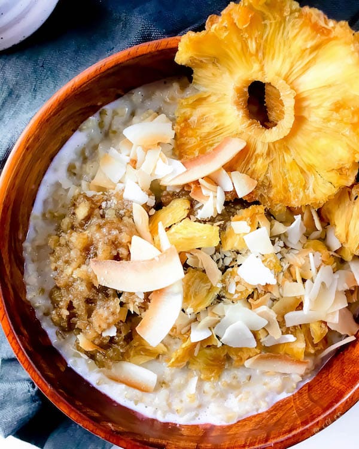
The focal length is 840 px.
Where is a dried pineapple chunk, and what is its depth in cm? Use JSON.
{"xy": [192, 235], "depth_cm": 34.3}
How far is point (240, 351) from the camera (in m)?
0.36
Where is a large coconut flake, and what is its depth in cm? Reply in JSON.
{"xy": [140, 272], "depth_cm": 33.9}
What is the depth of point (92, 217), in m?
0.35
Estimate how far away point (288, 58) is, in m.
0.33
